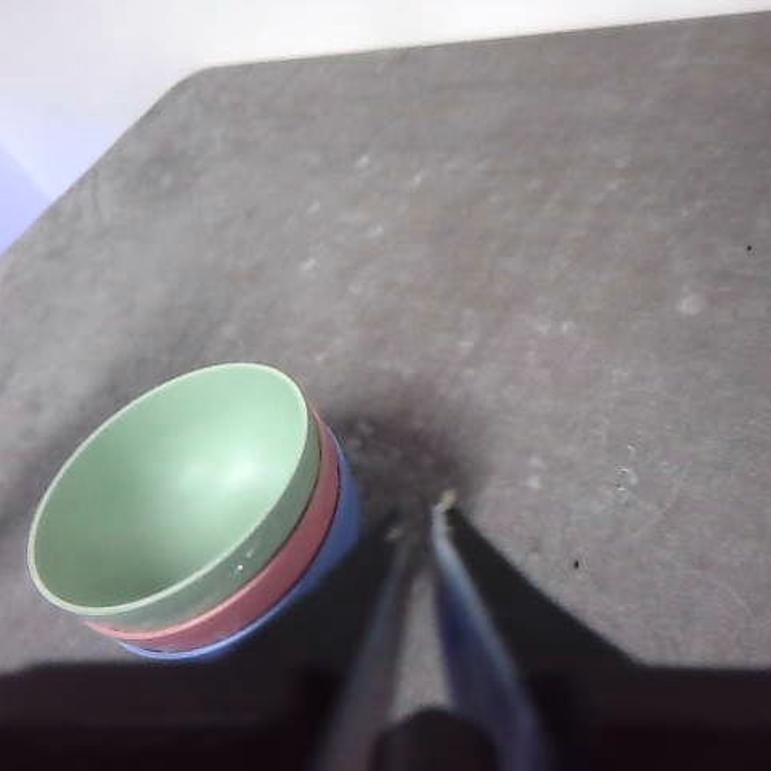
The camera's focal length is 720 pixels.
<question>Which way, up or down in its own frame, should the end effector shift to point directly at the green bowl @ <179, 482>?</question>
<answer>down</answer>
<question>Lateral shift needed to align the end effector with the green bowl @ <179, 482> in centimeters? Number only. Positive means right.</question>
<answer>-14.4</answer>
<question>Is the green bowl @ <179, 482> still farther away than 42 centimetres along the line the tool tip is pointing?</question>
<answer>no</answer>
